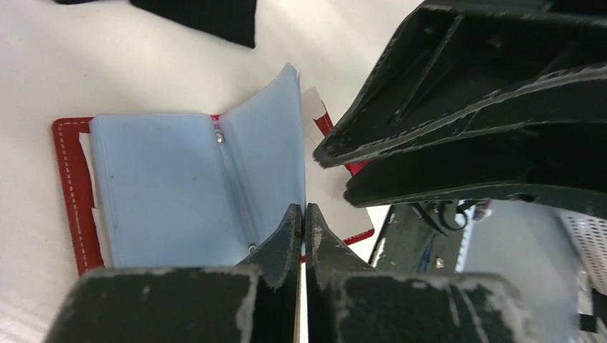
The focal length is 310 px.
Estimate the distance from the camera to the spot at column 431, row 260.
1) 307 mm
2) 176 mm
1
Which is further into the scene, the spot at column 240, row 44 or the spot at column 59, row 135?
1) the spot at column 240, row 44
2) the spot at column 59, row 135
1
the depth at the spot at column 583, row 127?
1) 22 mm
2) 70 mm
3) 125 mm
4) 40 mm
3
How far is the spot at column 417, row 269 located from the spot at column 431, row 260?
23 mm
At what distance from the camera does the spot at column 310, row 14 appear?
1) 171 mm
2) 266 mm
3) 415 mm
2
